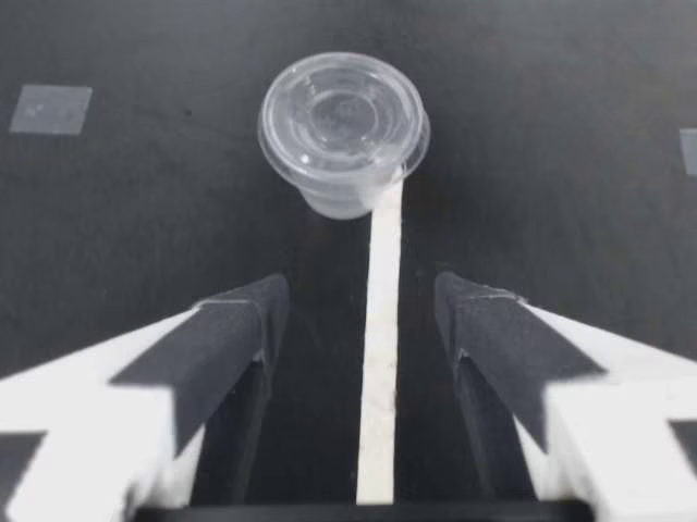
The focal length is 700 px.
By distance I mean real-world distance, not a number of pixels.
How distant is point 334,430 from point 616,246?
0.337 ft

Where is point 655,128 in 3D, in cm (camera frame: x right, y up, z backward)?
(9.6, 4.3, -23.3)

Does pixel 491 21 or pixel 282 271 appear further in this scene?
pixel 491 21

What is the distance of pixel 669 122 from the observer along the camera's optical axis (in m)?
0.235

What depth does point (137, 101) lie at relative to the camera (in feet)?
0.758

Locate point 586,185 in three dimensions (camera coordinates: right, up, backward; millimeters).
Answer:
(69, 23, -223)

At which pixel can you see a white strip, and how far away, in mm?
(380, 360), 197 mm

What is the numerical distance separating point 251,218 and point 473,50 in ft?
0.328

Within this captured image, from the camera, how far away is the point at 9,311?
199 mm

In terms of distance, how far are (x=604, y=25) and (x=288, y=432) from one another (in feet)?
0.596

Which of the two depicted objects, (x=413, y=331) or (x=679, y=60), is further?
(x=679, y=60)

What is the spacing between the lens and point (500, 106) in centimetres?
23.5

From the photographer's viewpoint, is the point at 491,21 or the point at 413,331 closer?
the point at 413,331

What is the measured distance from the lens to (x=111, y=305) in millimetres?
201

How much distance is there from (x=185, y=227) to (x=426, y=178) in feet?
0.251

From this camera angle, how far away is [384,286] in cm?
20.6

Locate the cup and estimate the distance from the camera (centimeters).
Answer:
(343, 124), 19.3 centimeters

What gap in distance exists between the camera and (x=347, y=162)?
186 mm

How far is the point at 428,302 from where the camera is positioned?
204mm
